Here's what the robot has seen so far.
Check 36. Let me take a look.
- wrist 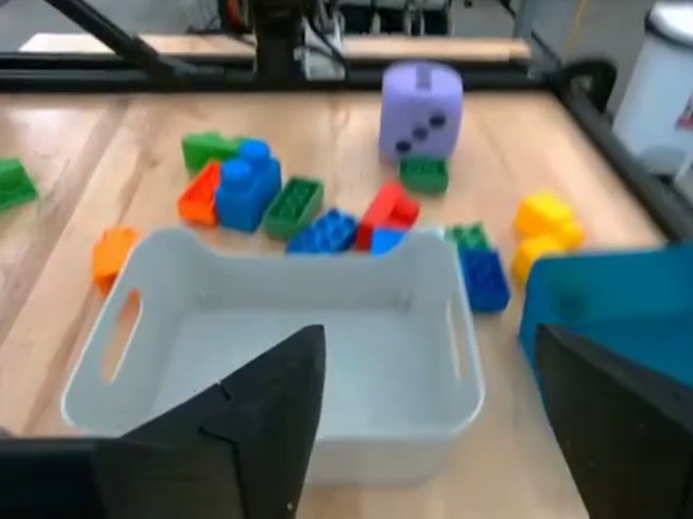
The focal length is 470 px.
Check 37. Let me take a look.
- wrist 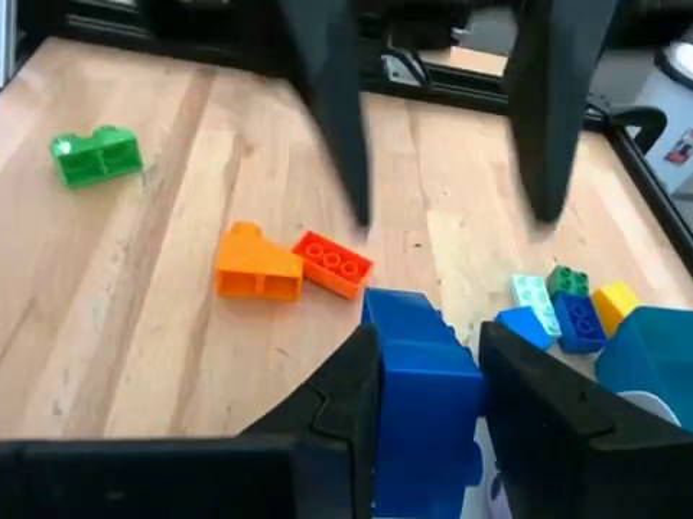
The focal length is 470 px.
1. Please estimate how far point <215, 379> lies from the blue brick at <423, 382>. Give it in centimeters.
26.6
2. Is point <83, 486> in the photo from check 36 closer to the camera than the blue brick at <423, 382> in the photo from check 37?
yep
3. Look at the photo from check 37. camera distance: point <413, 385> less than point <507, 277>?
yep
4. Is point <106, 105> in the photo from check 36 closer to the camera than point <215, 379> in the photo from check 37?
nope
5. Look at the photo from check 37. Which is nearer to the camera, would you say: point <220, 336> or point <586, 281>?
point <220, 336>
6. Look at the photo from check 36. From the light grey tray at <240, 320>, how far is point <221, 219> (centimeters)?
10.9
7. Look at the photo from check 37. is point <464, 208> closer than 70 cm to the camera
yep
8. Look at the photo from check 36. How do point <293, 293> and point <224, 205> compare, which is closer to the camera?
point <293, 293>
